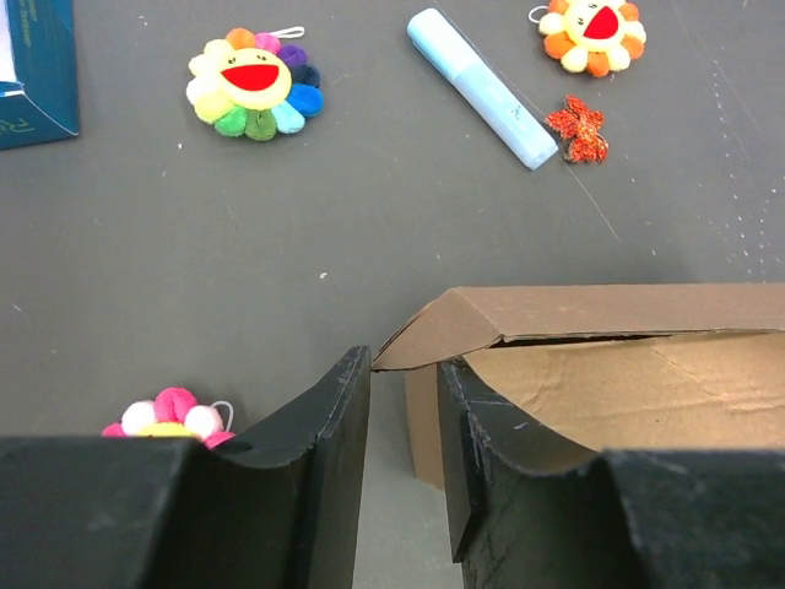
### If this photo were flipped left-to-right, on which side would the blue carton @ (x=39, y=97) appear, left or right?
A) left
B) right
B

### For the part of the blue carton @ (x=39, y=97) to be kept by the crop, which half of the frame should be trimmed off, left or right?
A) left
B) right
B

